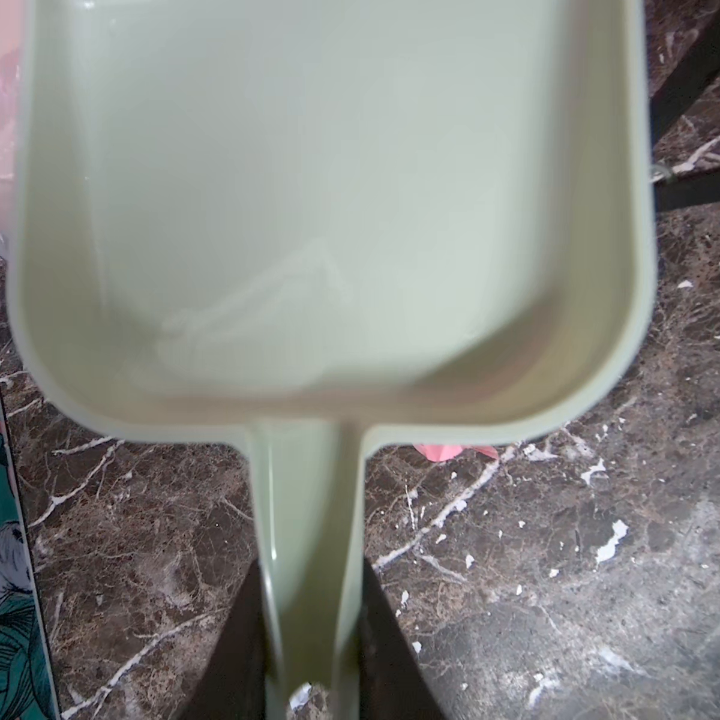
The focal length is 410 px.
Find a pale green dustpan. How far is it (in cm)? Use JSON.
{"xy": [307, 186], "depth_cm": 9.6}
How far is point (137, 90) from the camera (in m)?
0.101
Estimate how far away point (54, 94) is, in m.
0.092
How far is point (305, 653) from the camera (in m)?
0.071
